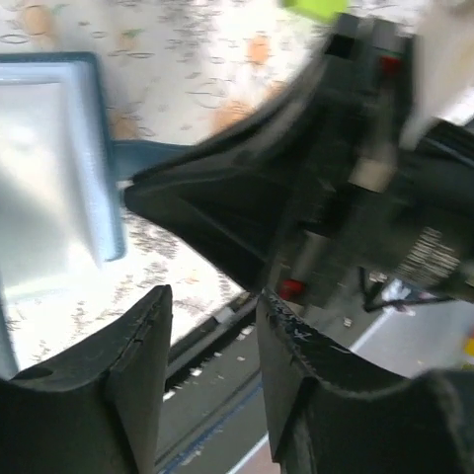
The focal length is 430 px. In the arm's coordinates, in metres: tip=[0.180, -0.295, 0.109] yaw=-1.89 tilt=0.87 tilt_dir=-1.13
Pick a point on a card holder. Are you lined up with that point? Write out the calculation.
Card holder: pixel (20, 163)
Going straight down, the gripper lands at: (97, 235)
Offset right in the picture ≈ -0.031 m
Offset up in the picture ≈ 0.039 m
Picture right, in the arm's axes = (cos(yaw), sin(yaw)) = (cos(-1.89), sin(-1.89)) = (-0.314, -0.949)
Picture up, in the arm's axes = (-sin(yaw), cos(yaw)) = (0.949, -0.314)
Move = offset right × picture right + offset up × picture up = -0.031 × (-0.314, -0.949) + 0.039 × (0.949, -0.314) = (0.047, 0.017) m
Target = tip + move = (0.180, -0.295) + (0.047, 0.017) = (0.227, -0.278) m
Distance to move = √(0.047² + 0.017²) = 0.050 m
Lined up (within 0.02 m)? 0.050 ≥ 0.02, so no
